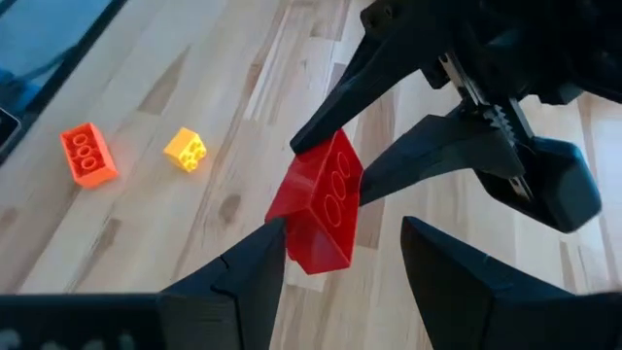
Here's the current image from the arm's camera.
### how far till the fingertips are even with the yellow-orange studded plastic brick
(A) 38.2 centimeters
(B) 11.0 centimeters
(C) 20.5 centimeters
(C)

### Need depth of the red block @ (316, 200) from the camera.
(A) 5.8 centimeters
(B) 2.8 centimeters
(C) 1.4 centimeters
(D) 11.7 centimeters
(D)

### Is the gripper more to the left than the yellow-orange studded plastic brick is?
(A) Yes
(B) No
(B)

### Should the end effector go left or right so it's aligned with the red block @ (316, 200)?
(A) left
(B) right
(A)

